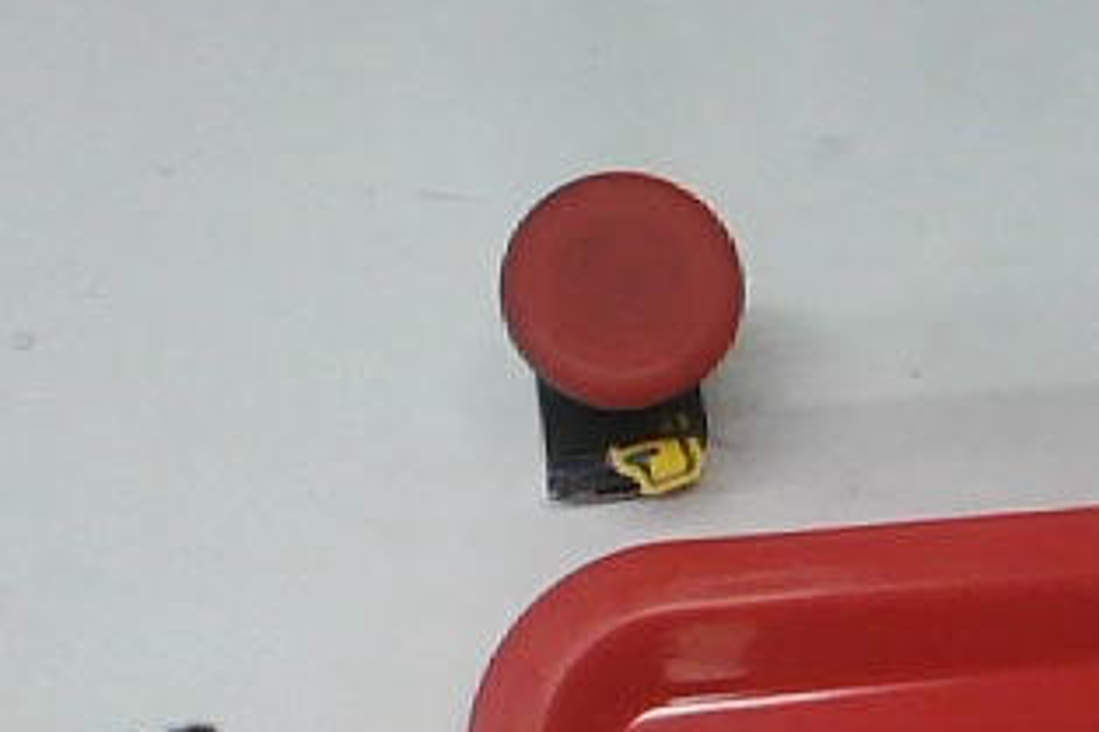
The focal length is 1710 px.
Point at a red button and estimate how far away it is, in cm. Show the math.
Pixel: (624, 274)
Edge pixels: (539, 206), (704, 372)
Apparent size = √((704 − 539)² + (372 − 206)²) = 234 px
True size ≈ 3.7 cm
Depth = focal length × true size / apparent size = 1710 × 3.7 / 234 = 27.0 cm
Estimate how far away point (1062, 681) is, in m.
0.33
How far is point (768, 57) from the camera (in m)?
0.36
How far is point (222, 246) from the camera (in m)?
0.34
